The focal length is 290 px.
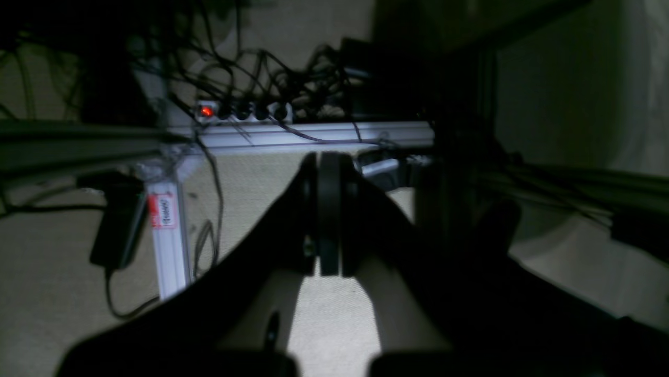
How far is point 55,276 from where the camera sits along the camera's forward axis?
406 millimetres

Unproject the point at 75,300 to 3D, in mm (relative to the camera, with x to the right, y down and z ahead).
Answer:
(-381, 164, 415)

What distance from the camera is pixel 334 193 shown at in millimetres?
91

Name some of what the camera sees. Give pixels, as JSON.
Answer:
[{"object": "red light", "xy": [206, 111]}]

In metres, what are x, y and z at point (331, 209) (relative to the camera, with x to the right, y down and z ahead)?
(-0.001, 0.007, 0.091)

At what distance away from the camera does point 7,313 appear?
1.306ft

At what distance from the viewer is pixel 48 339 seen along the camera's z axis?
1.369 feet

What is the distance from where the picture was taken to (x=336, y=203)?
91 millimetres

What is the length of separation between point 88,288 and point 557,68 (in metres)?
0.719

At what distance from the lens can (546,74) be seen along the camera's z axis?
0.370m

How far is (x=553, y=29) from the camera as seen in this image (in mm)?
361

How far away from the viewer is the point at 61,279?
407mm
